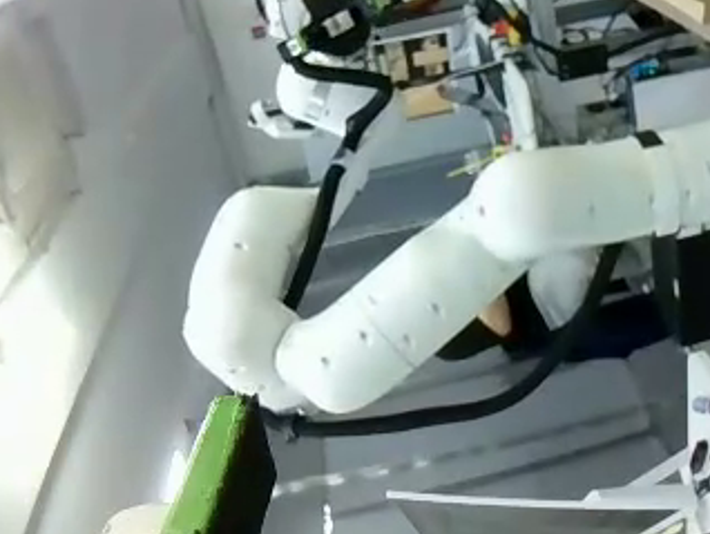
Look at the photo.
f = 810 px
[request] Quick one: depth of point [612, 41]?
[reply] Around 236.6 cm
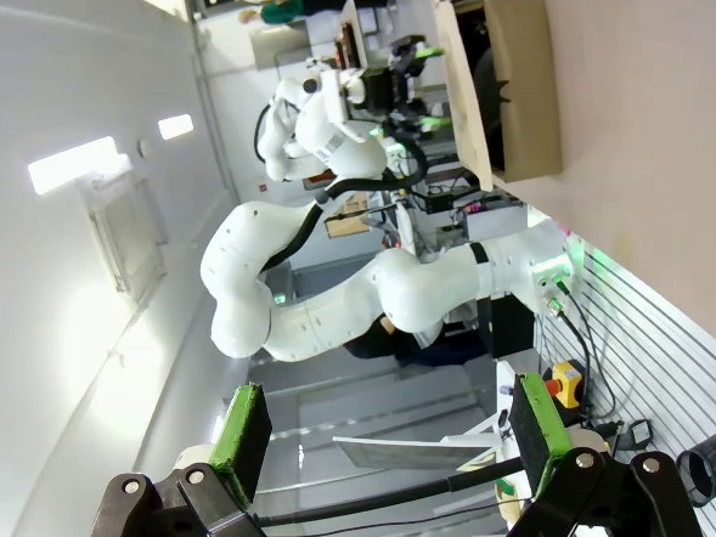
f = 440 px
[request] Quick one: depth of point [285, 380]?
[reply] Around 444.6 cm
